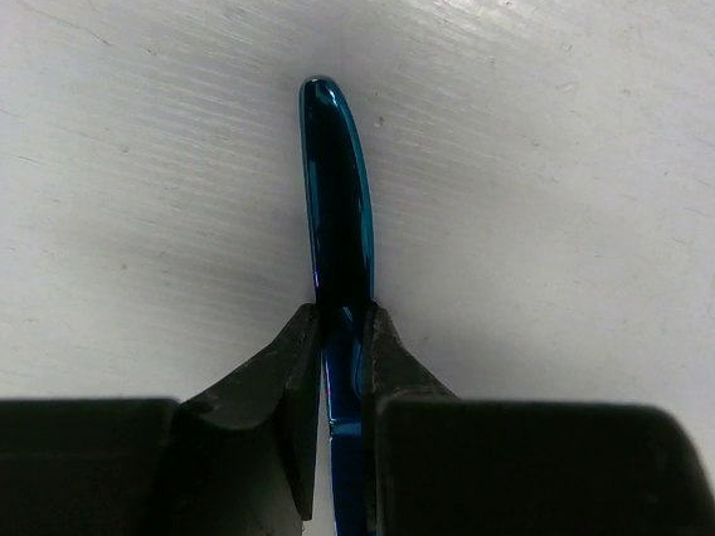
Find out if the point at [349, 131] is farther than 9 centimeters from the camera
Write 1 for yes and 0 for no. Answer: 1
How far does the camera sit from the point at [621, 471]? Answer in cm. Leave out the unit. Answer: 3.1
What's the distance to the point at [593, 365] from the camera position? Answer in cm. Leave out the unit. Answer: 16.2
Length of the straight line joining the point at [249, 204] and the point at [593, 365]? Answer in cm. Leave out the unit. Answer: 12.2
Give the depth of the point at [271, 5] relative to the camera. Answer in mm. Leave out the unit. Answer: 109
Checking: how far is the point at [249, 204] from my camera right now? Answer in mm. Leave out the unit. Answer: 132
